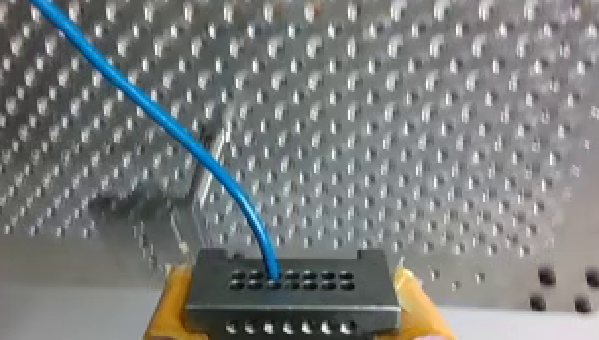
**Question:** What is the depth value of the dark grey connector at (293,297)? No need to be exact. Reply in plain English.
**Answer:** That's 114mm.

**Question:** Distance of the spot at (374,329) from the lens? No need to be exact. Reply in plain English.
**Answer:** I'd estimate 113mm.

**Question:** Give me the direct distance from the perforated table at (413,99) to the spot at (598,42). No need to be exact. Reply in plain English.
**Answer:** Somewhere around 89mm.

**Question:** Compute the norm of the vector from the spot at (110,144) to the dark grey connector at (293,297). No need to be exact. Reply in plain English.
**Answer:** Roughly 276mm.

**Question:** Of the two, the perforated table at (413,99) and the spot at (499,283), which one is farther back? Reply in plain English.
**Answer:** That would be the spot at (499,283).

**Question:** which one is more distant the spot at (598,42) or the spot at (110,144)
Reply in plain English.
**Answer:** The spot at (110,144) lies farther out.

